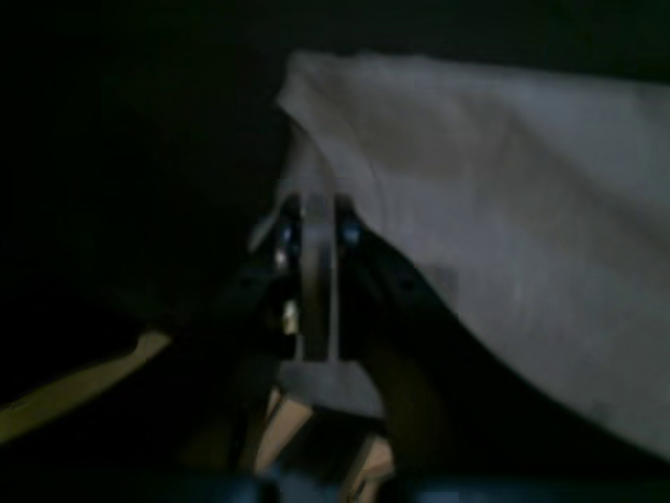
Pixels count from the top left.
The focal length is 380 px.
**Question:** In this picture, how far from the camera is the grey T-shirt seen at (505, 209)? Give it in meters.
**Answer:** 0.192 m

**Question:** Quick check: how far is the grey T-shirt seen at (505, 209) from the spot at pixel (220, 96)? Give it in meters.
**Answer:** 0.181 m

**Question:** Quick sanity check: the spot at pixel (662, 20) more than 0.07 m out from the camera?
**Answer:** Yes

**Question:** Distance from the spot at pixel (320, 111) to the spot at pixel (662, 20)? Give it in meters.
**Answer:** 0.160 m

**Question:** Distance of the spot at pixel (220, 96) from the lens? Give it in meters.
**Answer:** 0.239 m

